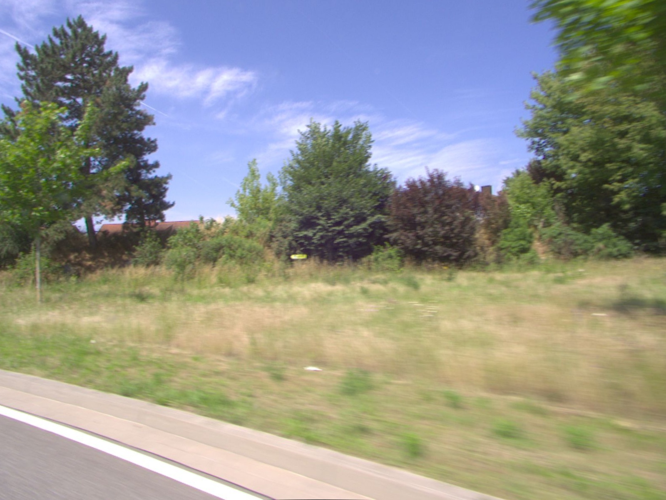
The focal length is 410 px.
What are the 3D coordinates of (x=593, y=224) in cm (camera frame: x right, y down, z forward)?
(1404, -132, 2271)

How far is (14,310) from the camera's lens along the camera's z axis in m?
9.29

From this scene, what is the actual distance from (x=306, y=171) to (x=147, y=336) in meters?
17.1

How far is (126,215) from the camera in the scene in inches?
843

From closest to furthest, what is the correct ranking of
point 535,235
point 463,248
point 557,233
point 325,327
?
1. point 325,327
2. point 463,248
3. point 557,233
4. point 535,235

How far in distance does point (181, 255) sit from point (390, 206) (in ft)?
38.7

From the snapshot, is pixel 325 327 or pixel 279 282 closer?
pixel 325 327

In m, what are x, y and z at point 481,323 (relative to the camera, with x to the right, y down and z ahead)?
(2.14, 1.02, 5.99)

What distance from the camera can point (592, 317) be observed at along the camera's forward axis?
587cm

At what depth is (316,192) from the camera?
2065 cm

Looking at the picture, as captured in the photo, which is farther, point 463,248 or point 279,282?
point 463,248

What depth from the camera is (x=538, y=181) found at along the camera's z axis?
28.2 m

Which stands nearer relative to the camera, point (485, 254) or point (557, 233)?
point (485, 254)

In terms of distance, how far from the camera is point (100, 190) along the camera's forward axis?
20260mm

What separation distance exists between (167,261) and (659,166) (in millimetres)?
24294

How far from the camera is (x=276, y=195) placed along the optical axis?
24588mm

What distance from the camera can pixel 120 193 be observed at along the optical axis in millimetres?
20803

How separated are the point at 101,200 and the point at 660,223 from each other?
2751 cm

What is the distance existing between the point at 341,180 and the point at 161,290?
10.4 metres

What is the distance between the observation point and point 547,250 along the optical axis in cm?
2328

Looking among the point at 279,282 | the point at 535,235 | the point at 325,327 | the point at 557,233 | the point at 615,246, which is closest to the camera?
the point at 325,327

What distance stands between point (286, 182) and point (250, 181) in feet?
6.91

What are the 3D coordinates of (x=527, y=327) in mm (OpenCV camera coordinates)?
(2443, 940, 5243)
